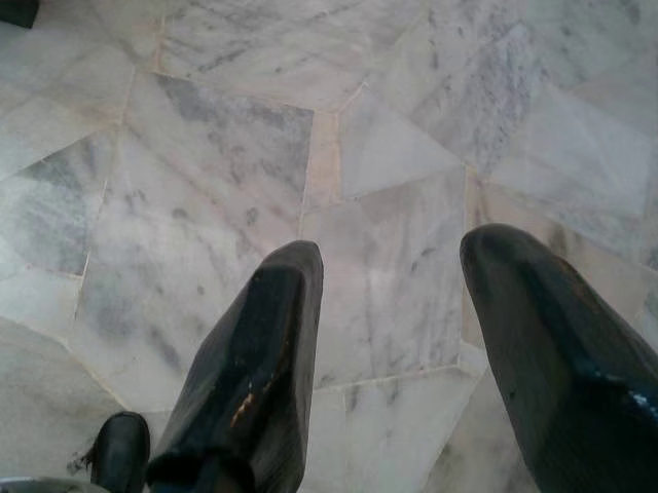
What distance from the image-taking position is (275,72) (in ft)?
2.530

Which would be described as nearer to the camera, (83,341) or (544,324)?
(544,324)

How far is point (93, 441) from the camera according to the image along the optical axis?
1.920ft

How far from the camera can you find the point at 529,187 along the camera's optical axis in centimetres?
86.3

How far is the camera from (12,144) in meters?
0.631

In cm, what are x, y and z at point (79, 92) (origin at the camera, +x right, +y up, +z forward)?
(-41.0, 24.8, 67.3)

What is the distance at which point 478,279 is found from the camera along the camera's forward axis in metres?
0.089

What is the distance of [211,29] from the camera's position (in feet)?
2.477

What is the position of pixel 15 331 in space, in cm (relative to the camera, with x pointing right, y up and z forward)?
(-44.6, -12.7, 58.4)

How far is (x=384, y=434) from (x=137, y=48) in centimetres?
79.4

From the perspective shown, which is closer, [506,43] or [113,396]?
[113,396]

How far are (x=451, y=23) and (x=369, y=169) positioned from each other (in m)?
0.413

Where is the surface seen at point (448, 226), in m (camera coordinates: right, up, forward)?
(0.237, 0.032, 0.803)

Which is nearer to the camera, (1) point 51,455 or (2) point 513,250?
(2) point 513,250

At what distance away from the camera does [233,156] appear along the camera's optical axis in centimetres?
71.8

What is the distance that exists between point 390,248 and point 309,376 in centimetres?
70.3

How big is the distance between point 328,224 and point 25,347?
1.627ft

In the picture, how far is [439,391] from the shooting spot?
28.78 inches

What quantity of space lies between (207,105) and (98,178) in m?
0.219

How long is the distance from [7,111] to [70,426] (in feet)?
1.611

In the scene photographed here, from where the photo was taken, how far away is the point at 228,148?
718 mm

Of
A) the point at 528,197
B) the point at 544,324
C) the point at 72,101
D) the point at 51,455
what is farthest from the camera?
the point at 528,197

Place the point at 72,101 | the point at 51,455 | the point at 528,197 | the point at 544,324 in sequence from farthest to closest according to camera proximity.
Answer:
the point at 528,197, the point at 72,101, the point at 51,455, the point at 544,324
